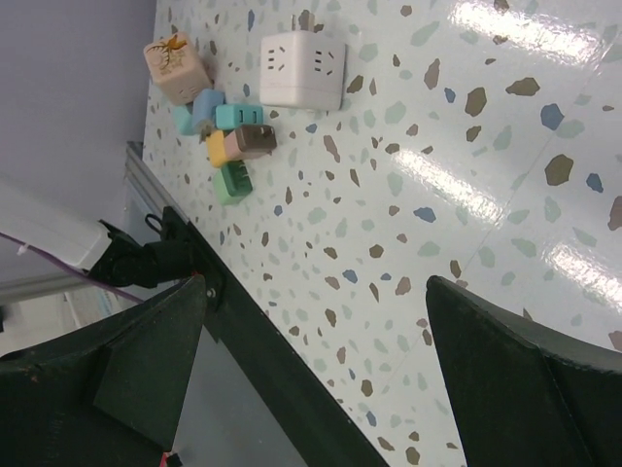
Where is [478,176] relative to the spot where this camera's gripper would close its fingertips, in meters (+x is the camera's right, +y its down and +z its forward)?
(0.114, -0.062, 0.118)

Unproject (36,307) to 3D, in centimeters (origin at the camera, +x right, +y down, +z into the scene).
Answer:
(-172.9, 41.9, 231.3)

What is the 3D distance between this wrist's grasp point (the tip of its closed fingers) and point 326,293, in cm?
25.3

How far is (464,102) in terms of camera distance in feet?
0.875

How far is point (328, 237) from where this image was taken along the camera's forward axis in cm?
38.4

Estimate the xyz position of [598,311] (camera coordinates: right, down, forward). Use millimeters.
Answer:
(169, 44, 228)

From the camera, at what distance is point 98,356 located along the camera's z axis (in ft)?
0.248

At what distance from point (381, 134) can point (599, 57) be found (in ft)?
0.498

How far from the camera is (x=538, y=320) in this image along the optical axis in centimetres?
25.3

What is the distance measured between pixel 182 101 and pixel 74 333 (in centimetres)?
46.1

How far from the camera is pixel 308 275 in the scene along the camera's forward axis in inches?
16.33

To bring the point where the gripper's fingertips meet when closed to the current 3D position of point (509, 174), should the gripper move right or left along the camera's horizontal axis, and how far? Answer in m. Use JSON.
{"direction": "right", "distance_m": 0.128}

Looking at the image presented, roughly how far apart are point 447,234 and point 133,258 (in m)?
0.402

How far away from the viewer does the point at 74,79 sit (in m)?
0.612

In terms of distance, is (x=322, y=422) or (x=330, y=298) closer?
(x=330, y=298)

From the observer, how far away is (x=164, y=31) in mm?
568

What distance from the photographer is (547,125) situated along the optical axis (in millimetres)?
232

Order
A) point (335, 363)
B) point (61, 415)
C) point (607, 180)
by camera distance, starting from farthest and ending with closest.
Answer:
1. point (335, 363)
2. point (607, 180)
3. point (61, 415)

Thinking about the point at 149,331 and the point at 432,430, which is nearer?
the point at 149,331

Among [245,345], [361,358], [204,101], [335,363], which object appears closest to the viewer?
[361,358]

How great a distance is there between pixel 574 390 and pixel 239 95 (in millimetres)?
460

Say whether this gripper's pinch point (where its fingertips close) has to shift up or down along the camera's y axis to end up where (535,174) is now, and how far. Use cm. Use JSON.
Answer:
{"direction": "up", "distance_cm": 5.9}

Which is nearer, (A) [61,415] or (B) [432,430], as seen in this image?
(A) [61,415]

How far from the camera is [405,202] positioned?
1.028ft

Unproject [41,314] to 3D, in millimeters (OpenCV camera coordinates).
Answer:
(-1740, 472, 2369)

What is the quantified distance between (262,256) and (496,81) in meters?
0.315

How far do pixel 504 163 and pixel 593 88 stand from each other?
6.2 centimetres
